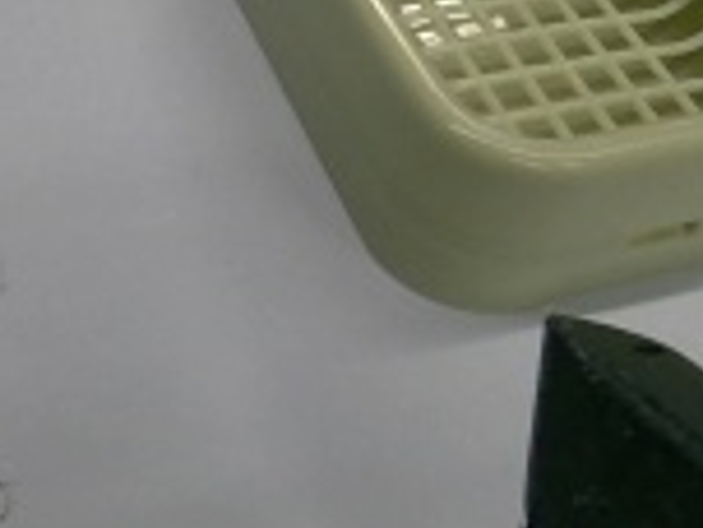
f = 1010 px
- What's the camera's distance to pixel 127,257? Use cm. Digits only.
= 16.8
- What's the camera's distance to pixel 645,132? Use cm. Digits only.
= 16.4
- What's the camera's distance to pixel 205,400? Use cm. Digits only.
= 15.4
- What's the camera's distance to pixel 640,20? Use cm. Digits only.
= 20.8
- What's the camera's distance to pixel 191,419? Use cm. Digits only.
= 15.1
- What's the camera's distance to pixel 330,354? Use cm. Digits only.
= 16.4
